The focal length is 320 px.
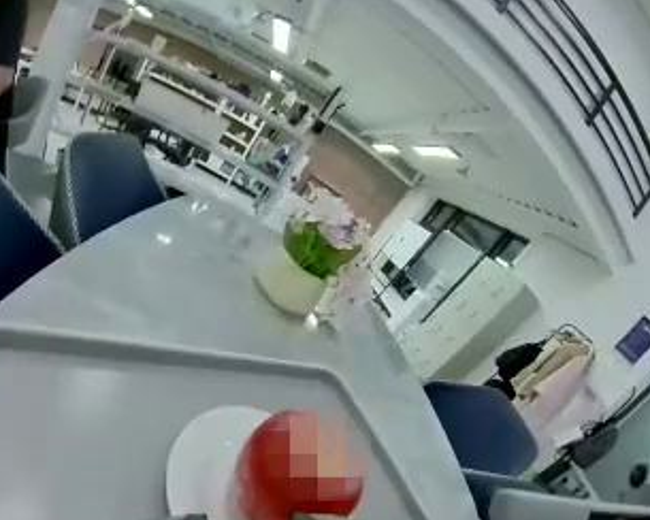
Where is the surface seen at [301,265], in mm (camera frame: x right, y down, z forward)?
(-37, 8, 531)

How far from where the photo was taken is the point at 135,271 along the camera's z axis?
36.9cm

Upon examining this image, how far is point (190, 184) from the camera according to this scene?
2.741 m

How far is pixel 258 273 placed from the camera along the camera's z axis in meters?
0.572

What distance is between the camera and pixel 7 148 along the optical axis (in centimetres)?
86.7

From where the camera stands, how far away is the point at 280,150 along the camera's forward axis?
285.4 cm

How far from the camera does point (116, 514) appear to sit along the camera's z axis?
11.3 centimetres

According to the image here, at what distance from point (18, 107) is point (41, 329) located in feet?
4.681

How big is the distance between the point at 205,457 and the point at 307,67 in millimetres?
2676

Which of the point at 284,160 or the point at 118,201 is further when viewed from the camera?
the point at 284,160

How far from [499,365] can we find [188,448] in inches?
146.71

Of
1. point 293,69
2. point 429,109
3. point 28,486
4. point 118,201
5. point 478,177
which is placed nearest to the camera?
point 28,486

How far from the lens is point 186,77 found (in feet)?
7.332

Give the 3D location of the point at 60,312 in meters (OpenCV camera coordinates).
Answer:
(-0.237, 0.033, 0.230)

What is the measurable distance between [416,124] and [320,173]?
2378 mm

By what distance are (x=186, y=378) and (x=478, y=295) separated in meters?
4.557

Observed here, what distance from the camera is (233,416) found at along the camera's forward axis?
0.209m

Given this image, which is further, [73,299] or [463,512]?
[463,512]

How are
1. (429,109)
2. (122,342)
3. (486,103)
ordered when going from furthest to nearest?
(429,109) > (486,103) > (122,342)

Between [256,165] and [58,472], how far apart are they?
281.3cm

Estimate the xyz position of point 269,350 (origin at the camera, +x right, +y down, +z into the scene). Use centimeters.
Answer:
(-7.1, 11.7, 40.9)

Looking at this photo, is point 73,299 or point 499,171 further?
point 499,171

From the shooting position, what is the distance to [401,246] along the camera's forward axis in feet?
21.342
